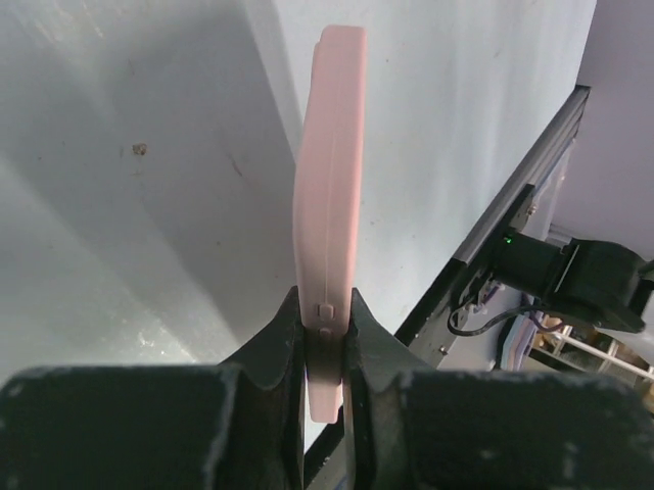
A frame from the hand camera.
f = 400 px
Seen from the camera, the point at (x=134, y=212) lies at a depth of 12 cm.
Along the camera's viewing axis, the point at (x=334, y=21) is 15 cm out.
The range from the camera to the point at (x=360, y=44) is 8 cm.
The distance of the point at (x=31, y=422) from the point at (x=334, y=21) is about 16 cm.
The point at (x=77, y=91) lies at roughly 10 cm from the camera.
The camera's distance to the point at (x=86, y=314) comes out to 12 cm.
